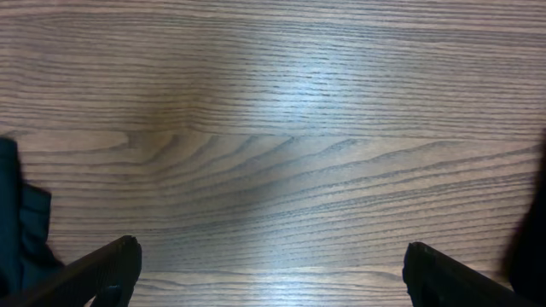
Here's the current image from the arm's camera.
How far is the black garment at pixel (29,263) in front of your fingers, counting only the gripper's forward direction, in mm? approximately 85 millimeters
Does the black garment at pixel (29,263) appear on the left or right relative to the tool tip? left
